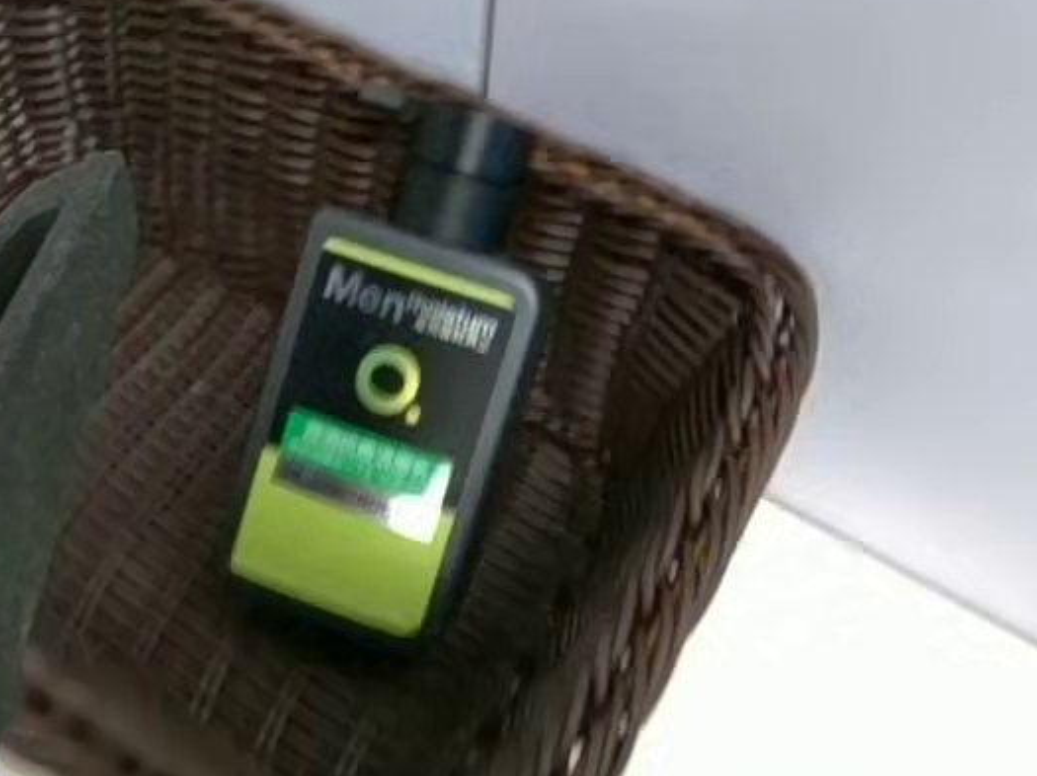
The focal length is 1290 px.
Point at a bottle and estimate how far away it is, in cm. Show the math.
Position in the image: (409, 316)
Edges: (321, 621), (479, 110)
Size in the image = sqrt((479 - 321)^2 + (621 - 110)^2) = 535 px
True size ≈ 13.5 cm
Depth = focal length * true size / size in the image = 1290 * 13.5 / 535 = 32.6 cm
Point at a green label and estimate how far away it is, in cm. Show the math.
Position in the image: (330, 445)
Edges: (282, 431), (441, 485)
Size in the image = sqrt((441 - 282)^2 + (485 - 431)^2) = 168 px
True size ≈ 4.3 cm
Depth = focal length * true size / size in the image = 1290 * 4.3 / 168 = 33.0 cm
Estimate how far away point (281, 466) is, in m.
0.326
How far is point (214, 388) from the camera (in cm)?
40.2
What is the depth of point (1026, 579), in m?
0.362
